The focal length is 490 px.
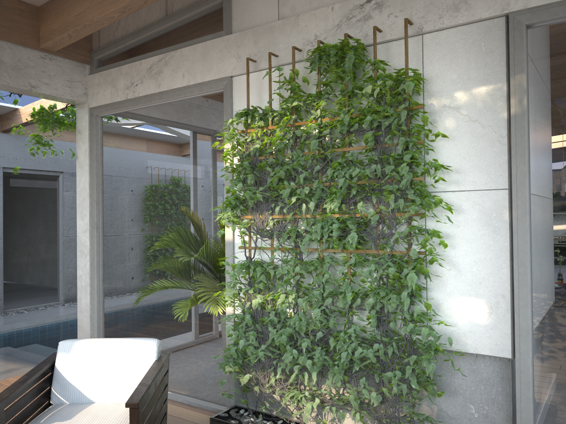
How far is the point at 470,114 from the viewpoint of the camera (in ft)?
9.30

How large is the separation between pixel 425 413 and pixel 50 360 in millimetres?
2402

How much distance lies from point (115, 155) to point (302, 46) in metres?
2.23

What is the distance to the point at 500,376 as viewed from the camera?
110 inches

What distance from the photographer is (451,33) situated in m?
2.90

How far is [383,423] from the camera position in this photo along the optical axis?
117 inches

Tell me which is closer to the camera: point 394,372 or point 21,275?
point 394,372

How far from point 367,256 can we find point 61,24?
10.9ft

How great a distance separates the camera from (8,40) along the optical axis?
4.21m

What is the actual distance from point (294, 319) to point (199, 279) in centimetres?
115

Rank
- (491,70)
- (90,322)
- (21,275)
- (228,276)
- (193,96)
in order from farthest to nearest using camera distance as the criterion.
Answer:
(21,275) → (90,322) → (193,96) → (228,276) → (491,70)

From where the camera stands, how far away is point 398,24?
9.98 feet

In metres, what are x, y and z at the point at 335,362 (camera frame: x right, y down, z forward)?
(0.33, 0.96, 3.11)

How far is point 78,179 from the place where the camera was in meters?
4.92

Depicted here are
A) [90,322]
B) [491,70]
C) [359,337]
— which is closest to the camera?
[491,70]

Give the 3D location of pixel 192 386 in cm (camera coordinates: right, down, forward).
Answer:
(-76, 146, 410)

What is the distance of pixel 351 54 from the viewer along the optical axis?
9.97 ft

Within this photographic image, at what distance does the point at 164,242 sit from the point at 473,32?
2.90 m

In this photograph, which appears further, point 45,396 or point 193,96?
point 193,96

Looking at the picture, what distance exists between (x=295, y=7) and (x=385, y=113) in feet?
3.99

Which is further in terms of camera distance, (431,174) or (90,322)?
(90,322)

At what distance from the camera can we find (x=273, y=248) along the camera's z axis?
128 inches

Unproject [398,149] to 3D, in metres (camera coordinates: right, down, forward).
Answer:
(0.72, -0.39, 3.08)
